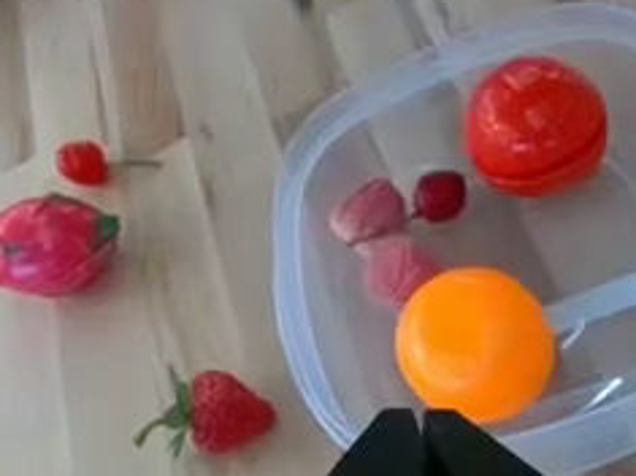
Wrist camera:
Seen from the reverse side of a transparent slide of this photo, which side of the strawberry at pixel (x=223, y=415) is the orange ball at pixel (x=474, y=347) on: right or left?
left
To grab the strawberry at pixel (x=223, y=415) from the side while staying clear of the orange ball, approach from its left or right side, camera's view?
left
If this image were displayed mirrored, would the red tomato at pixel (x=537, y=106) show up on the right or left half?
left
